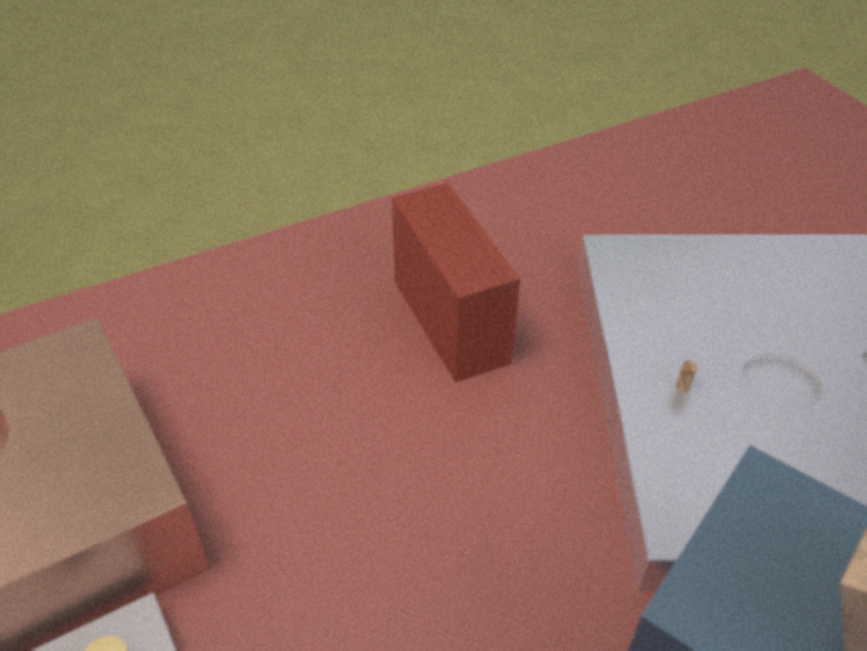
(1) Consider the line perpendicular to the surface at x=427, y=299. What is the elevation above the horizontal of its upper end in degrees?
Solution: 0
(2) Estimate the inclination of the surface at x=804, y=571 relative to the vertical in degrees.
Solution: 90
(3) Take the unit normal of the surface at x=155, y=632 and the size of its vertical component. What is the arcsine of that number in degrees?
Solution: 90
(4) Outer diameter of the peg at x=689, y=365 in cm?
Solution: 0.6
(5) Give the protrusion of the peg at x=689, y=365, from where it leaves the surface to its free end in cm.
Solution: 1.4
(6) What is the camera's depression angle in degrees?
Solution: 45
